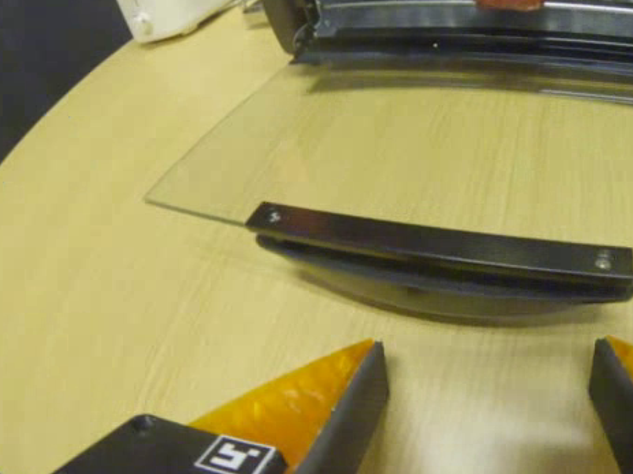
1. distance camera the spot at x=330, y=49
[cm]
27.4
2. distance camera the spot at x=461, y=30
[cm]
23.1
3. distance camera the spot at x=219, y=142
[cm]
29.6
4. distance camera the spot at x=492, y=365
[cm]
14.1
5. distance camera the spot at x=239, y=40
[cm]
42.0
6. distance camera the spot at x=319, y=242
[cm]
15.5
